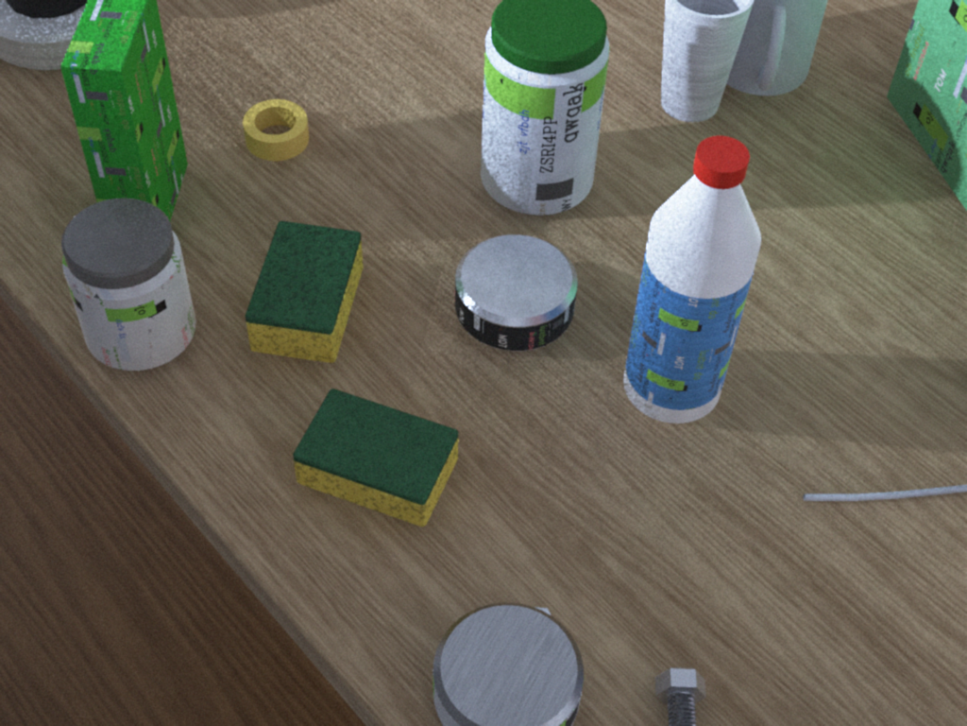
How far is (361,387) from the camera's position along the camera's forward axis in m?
0.942

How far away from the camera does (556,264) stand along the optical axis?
969 mm

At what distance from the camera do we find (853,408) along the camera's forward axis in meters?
0.942

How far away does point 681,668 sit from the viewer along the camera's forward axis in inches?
31.24

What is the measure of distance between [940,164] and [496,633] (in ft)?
1.799

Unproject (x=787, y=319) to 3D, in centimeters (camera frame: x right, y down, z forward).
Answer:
(21.6, -3.1, 98.9)

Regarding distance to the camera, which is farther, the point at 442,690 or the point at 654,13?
the point at 654,13

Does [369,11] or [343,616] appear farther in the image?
[369,11]

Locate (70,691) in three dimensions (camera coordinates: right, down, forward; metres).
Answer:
(-0.503, 0.399, 1.694)

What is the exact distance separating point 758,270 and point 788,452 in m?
0.160

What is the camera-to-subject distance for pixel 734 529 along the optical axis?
2.889 ft

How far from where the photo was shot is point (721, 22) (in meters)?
1.026

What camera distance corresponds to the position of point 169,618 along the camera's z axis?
1758 millimetres

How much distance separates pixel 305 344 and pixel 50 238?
8.87 inches

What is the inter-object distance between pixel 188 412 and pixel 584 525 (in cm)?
27.3

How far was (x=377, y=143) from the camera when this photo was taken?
1.090 metres

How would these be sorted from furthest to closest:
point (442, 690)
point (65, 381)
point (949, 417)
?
1. point (65, 381)
2. point (949, 417)
3. point (442, 690)

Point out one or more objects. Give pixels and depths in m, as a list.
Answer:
- sponge (376, 457): 0.869 m
